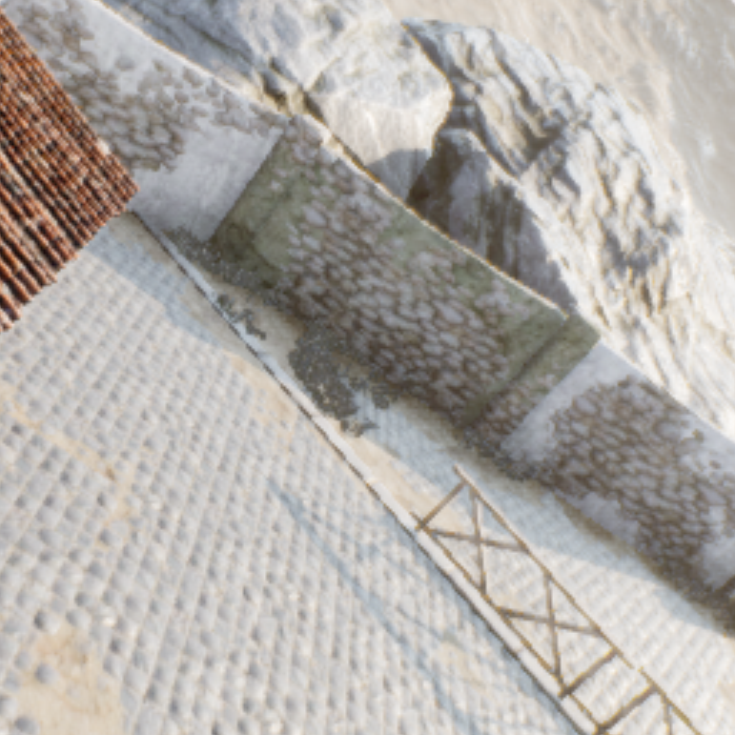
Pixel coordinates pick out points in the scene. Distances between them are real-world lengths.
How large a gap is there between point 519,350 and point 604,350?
156cm

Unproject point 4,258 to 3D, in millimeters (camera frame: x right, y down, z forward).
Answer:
(-2688, -811, 6394)

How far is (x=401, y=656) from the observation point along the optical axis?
11796 millimetres

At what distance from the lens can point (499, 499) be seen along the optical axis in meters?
17.4

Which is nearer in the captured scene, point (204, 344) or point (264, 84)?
point (204, 344)

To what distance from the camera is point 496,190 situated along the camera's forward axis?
805 inches

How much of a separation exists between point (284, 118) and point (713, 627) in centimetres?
1281

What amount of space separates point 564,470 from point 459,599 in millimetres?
6144

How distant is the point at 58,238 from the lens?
24.0 feet

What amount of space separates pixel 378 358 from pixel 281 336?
234 cm

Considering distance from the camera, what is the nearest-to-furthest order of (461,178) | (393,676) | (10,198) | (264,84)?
(10,198) < (393,676) < (264,84) < (461,178)

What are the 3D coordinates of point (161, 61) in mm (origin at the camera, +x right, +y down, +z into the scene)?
(-3608, -5359, 15231)

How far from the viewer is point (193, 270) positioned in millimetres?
16299

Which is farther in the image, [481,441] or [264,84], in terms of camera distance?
[481,441]

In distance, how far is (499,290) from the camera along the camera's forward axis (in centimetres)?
1757

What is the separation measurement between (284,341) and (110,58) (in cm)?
588

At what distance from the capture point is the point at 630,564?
1908cm

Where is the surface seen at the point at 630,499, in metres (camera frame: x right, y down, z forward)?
(5.07, 2.51, 19.44)

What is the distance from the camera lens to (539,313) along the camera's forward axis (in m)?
17.7

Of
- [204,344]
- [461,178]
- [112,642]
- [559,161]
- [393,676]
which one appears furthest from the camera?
[559,161]

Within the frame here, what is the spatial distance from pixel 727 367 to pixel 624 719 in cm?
1600

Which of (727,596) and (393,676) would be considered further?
(727,596)

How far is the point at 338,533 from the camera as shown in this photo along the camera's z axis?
1297 centimetres
